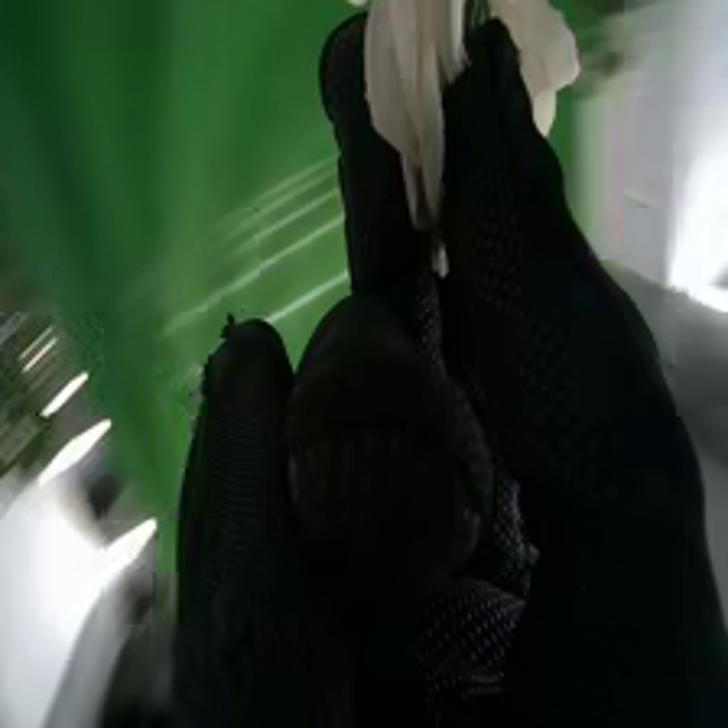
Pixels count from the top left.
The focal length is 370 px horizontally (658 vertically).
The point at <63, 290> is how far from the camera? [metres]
1.150 metres.
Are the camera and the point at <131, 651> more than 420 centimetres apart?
No.
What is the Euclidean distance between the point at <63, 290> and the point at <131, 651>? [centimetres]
218.6 centimetres.
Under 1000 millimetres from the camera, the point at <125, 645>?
No.
